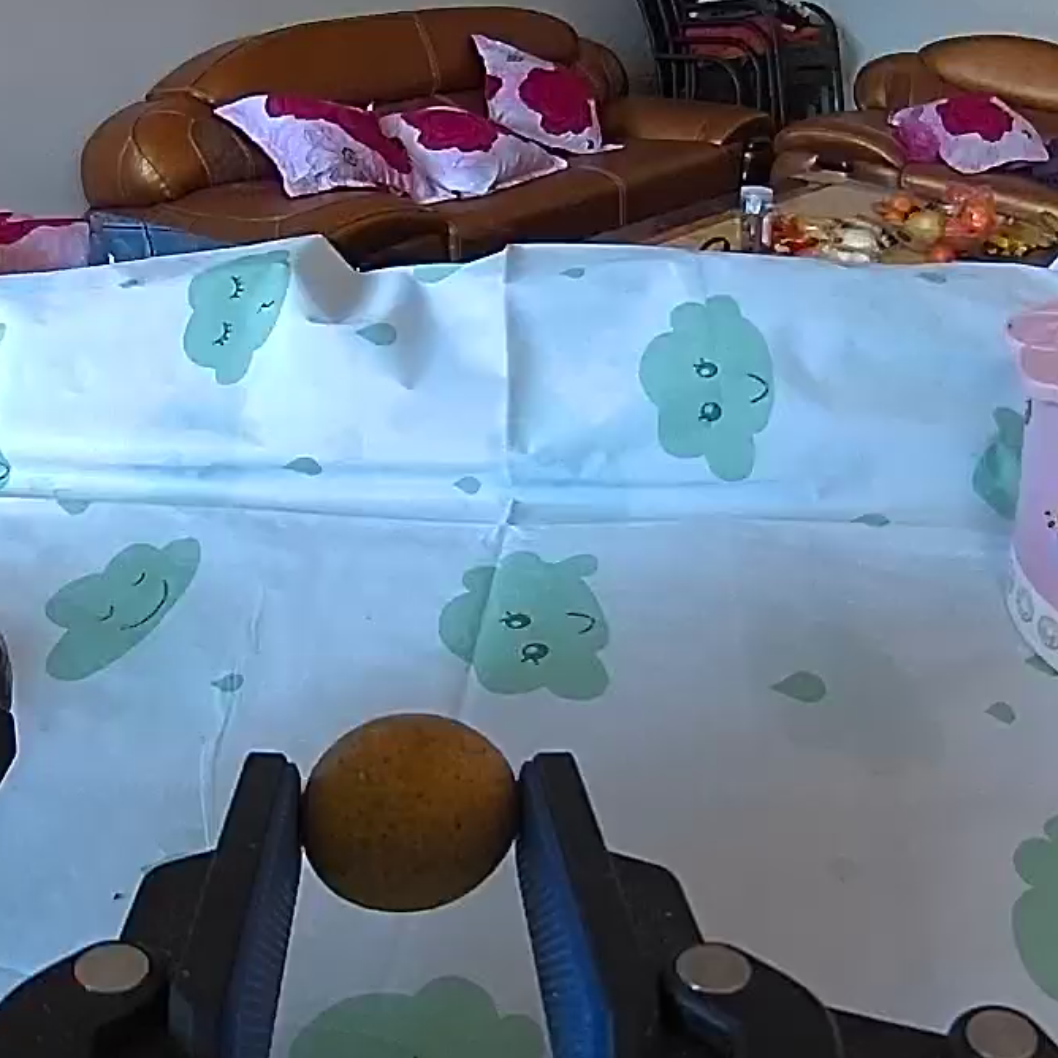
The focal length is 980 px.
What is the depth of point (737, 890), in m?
0.180
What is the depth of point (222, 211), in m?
2.055
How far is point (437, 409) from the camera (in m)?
0.321
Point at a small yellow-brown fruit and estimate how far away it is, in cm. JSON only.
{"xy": [409, 814], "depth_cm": 11.2}
